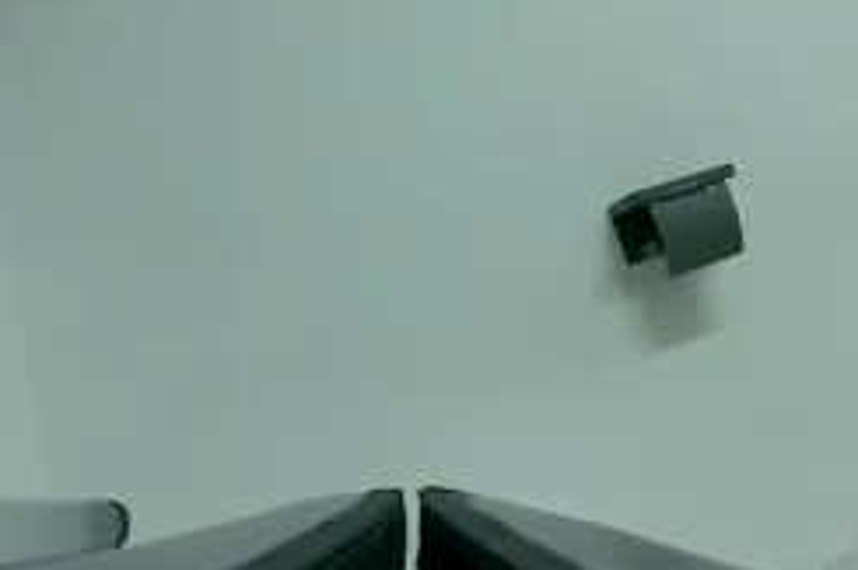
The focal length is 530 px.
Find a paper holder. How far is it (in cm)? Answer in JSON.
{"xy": [681, 218], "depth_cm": 69.0}
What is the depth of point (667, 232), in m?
0.688
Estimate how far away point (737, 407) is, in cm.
72.9
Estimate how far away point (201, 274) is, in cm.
82.6
